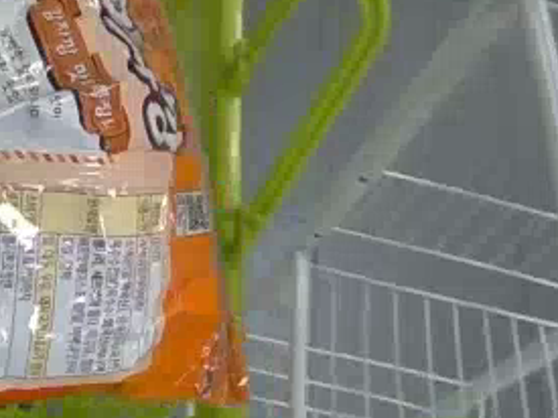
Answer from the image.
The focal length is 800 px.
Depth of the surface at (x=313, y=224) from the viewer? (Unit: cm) 55.9
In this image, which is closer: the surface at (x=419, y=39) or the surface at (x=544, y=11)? surface at (x=544, y=11)
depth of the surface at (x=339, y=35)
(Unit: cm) 176.4
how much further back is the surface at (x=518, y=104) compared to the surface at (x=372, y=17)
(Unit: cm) 160.1
